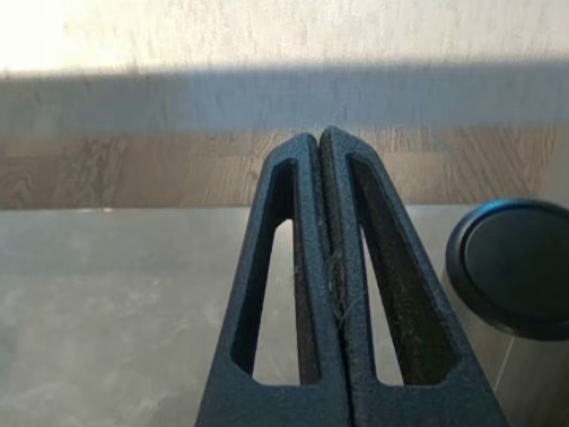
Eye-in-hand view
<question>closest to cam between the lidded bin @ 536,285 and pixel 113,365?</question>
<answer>the lidded bin @ 536,285</answer>
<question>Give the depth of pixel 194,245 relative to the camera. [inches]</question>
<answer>49.5 inches</answer>
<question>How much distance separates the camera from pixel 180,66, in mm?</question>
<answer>296 millimetres</answer>
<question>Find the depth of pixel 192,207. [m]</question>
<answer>1.307 metres</answer>
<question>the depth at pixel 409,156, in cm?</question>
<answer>136.6 centimetres</answer>
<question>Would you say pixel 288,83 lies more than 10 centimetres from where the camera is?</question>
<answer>yes</answer>
